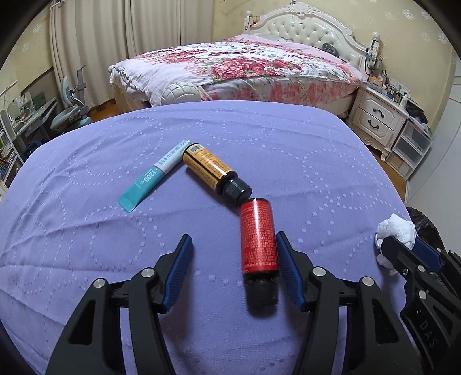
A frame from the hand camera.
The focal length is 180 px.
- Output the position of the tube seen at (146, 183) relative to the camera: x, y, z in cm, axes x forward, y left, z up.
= [14.9, 7.9, 1.0]
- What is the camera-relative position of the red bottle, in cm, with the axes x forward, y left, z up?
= [9.5, -1.5, -4.1]
